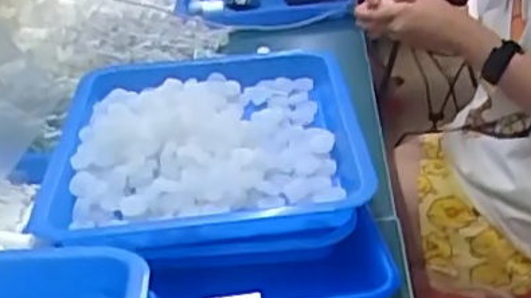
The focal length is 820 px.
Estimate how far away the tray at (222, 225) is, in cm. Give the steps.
Endpoints: (32, 210), (377, 179)
Real size ≈ 31.4 cm
Apparent size = √((377 - 32)² + (210 - 179)²) = 346 px
Distance = focal length · real size / apparent size = 820 · 31.4 / 346 = 74.4 cm
